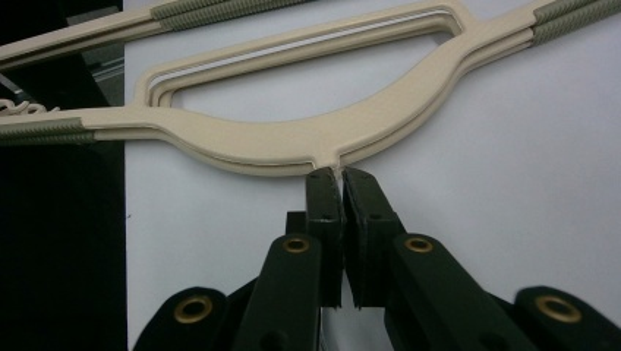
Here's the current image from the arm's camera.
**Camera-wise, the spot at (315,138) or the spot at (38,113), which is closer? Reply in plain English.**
Going with the spot at (315,138).

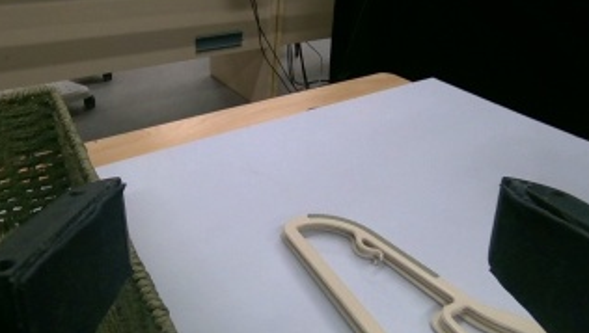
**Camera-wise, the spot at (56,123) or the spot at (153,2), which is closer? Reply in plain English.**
Going with the spot at (56,123).

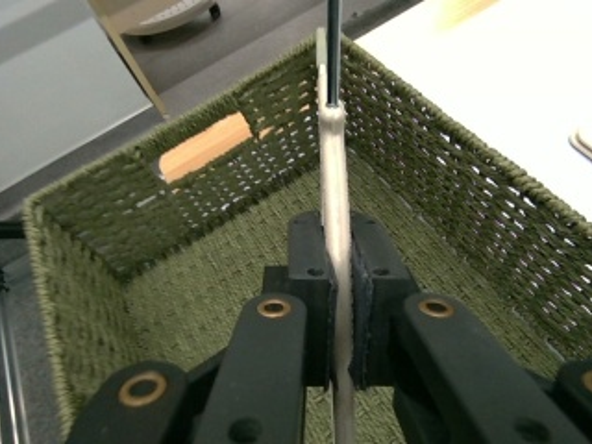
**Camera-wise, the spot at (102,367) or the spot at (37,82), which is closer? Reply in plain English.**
Going with the spot at (102,367).

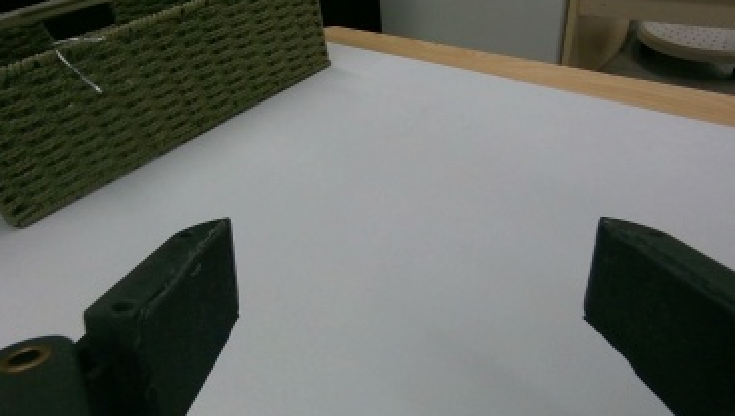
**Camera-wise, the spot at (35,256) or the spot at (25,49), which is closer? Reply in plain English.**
Going with the spot at (35,256).

